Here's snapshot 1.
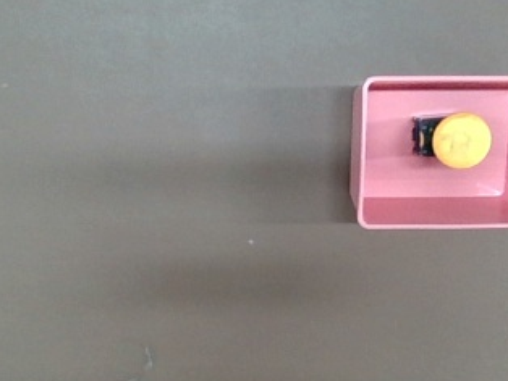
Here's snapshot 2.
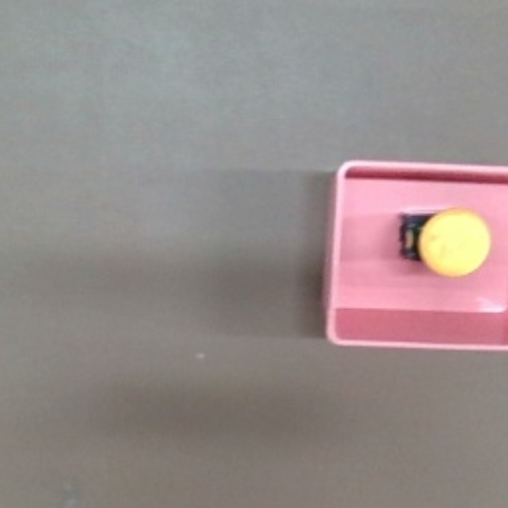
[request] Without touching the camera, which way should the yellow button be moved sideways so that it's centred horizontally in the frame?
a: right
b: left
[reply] b
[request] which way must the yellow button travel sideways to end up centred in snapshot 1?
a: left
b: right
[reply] a
